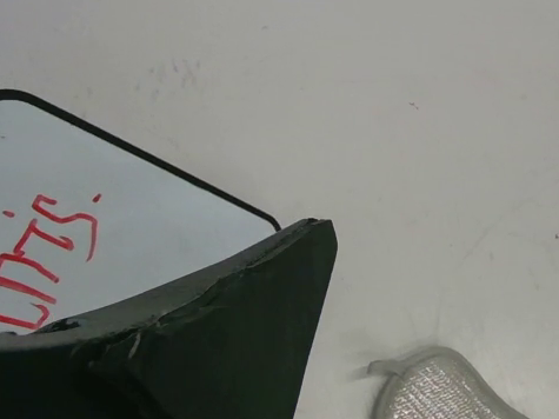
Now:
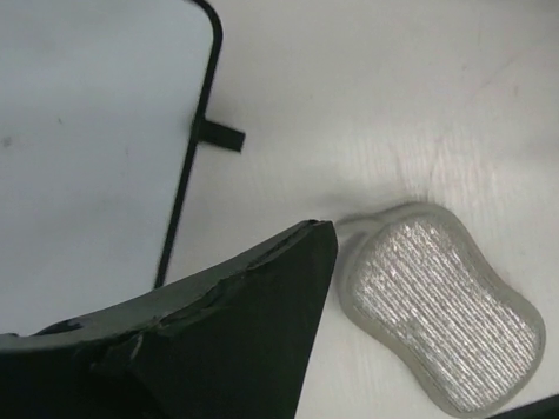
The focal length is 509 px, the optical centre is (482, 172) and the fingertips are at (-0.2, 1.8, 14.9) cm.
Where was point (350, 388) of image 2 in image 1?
out of view
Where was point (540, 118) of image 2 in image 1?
[514, 274]
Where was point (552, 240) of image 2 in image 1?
[544, 369]
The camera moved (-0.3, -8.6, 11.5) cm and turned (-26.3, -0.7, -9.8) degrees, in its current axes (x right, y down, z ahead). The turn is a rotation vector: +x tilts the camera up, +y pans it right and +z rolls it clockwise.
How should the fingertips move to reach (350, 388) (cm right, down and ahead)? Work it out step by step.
Match in image 1: out of view, so can't triangulate
Estimated depth ≈ 33.0 cm
Right of the camera = (x - centre x) · depth / focal length = (350 - 482) · 33.0 / 509 = -8.6 cm
Down from the camera = (y - centre y) · depth / focal length = (388 - 172) · 33.0 / 509 = 14.0 cm
Offset = (right, down, depth) - fingertips = (-8.6, 14.0, 33.0) - (-0.2, 1.8, 14.9) = (-8.4, 12.2, 18.1) cm
Would the fingertips close on that exact spot? no
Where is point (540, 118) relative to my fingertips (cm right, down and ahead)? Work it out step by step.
Match in image 1: (514, 274)
Lens distortion: small
Corrected for the turn = (514, 274) rotated by (26.3, 0.7, 9.8) degrees = (523, 42)
Shift in y = 42 - 118 = -76 px
Pixels from centre = 42 - 172 = -130 px
Depth = (focal length · move down - pixels from centre · move ahead) / shift = (509 · (-8.6) - (-130) · 11.5) / (-76) = (-4377.4 - (-1495)) / (-76) = -2882.4 / (-76) = 37.9 cm
Right of the camera = (x - centre x) · depth / focal length = (540 - 482) · 37.9 / 509 = 4.3 cm
Down from the camera = (y - centre y) · depth / focal length = (118 - 172) · 37.9 / 509 = -4.0 cm
Offset = (right, down, depth) - fingertips = (4.3, -4.0, 37.9) - (-0.2, 1.8, 14.9) = (4.5, -5.8, 23.0) cm
Would the fingertips close on that exact spot? no
